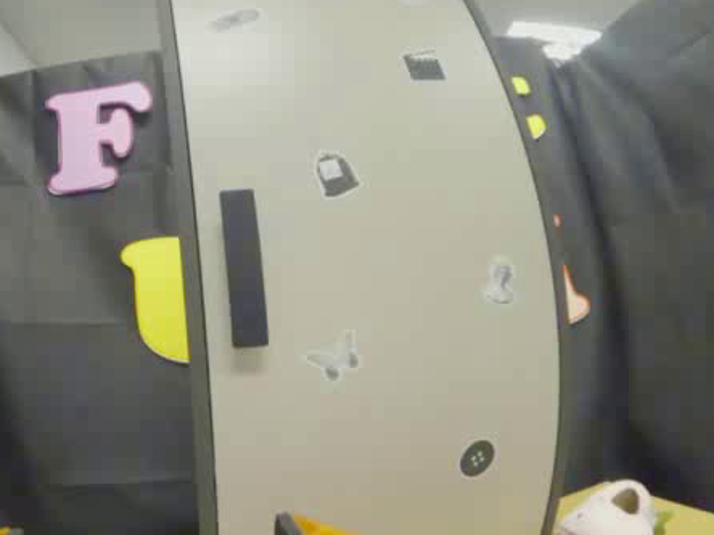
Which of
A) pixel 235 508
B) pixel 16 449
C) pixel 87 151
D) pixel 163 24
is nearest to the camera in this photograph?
pixel 235 508

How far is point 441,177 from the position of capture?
20.70 inches

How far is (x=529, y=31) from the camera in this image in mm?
2990

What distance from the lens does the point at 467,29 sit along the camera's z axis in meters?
0.583

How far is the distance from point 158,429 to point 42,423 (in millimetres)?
256

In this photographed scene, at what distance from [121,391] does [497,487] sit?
789mm

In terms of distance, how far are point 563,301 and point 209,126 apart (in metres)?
0.424

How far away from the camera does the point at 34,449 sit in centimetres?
86.4

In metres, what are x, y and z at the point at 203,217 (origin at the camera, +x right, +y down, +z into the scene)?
(-0.141, -0.053, 0.457)

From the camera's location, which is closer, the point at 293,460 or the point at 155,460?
the point at 293,460

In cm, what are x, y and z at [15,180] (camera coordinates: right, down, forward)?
(-83.1, -25.4, 104.9)

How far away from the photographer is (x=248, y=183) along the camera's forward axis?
47.4 cm

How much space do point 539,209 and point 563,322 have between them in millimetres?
134

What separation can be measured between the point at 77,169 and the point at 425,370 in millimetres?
1062

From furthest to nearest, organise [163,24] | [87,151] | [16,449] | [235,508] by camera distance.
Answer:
[87,151], [16,449], [163,24], [235,508]

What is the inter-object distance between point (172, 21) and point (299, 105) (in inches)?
7.45

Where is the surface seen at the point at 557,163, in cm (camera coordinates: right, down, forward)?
(58.9, -30.6, 134.9)

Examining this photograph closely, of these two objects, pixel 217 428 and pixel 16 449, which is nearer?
pixel 217 428

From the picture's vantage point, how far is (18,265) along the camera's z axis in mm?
978

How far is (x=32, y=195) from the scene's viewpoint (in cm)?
104.8

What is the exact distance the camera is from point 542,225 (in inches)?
21.29

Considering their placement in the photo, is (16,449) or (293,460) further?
(16,449)

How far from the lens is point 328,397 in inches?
18.04
